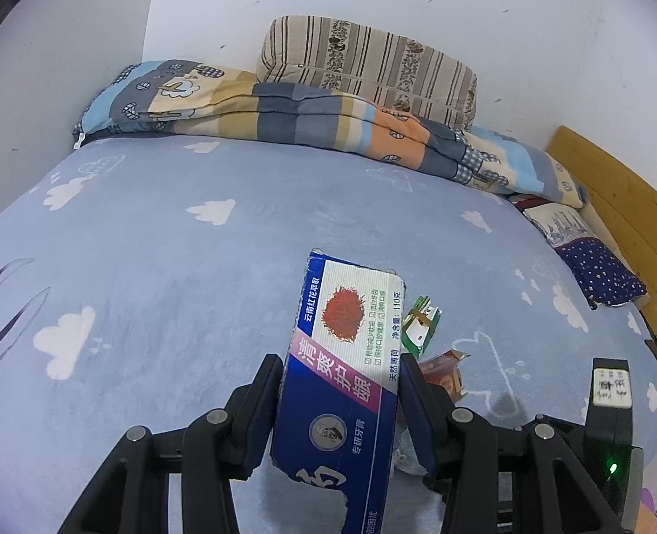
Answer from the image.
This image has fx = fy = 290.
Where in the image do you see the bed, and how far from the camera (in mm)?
(164, 265), 321 millimeters
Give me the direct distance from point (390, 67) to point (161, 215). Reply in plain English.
Close to 858 millimeters.
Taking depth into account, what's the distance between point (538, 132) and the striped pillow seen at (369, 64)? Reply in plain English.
Straight line: 939 millimeters.
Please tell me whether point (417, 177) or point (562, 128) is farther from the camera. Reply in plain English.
point (562, 128)
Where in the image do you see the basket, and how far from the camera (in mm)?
The camera can't see the basket from here.
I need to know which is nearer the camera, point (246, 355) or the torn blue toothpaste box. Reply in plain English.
The torn blue toothpaste box is nearer.
